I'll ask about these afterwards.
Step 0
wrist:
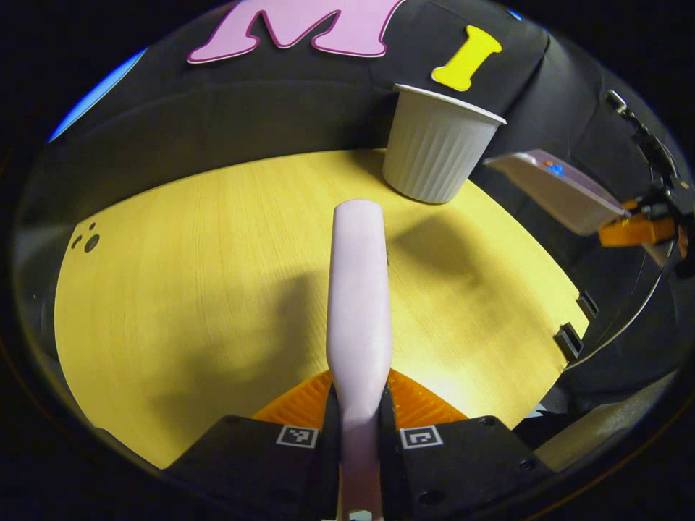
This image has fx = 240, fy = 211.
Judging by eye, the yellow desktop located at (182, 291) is 24.0 centimeters from the camera.
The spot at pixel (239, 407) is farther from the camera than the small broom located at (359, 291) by 4.5 centimeters.
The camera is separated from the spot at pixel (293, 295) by 25.8 centimeters.
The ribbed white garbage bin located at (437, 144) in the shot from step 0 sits 30.6 centimeters from the camera.
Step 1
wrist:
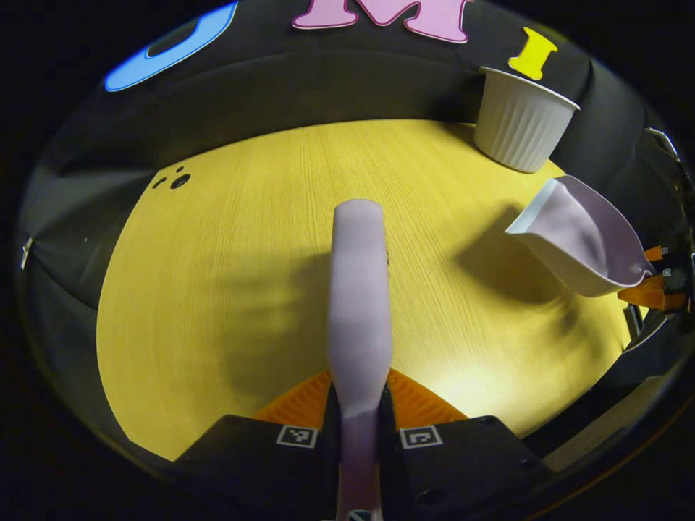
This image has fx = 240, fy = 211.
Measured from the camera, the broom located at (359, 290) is 12.3 centimeters away.
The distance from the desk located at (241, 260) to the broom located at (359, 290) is 21.4 centimeters.
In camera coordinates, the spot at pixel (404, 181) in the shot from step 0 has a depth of 39.1 centimeters.
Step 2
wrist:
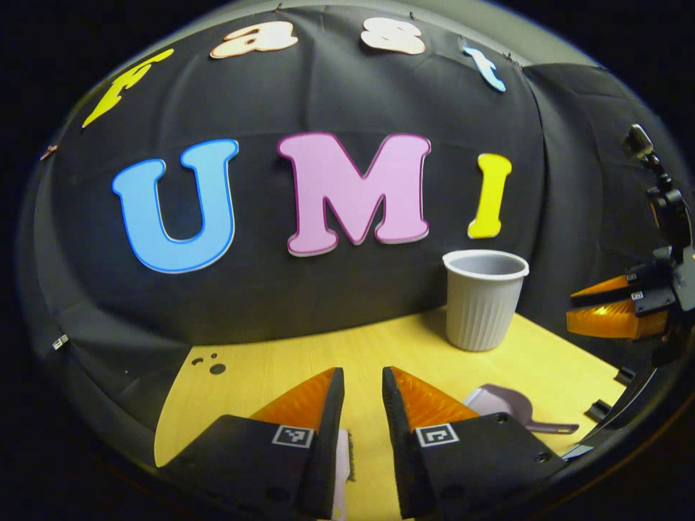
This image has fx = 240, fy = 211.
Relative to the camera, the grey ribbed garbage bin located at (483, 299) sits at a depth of 46.8 centimeters.
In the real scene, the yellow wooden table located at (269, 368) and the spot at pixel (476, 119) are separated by 99.6 centimeters, point to point.
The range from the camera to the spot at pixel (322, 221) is 49.6 centimeters.
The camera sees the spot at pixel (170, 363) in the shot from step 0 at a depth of 18.0 centimeters.
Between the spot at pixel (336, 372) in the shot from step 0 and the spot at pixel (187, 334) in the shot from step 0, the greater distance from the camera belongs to the spot at pixel (187, 334) in the shot from step 0.
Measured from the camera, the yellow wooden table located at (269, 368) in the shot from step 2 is 57.1 centimeters away.
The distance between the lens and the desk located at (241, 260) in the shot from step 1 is 27.9 centimeters.
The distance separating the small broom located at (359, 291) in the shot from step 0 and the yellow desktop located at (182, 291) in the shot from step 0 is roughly 24.8 centimeters.
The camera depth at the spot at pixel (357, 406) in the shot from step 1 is 9.8 centimeters.
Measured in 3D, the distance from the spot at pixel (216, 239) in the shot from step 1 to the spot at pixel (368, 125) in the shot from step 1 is 45.9 centimeters.
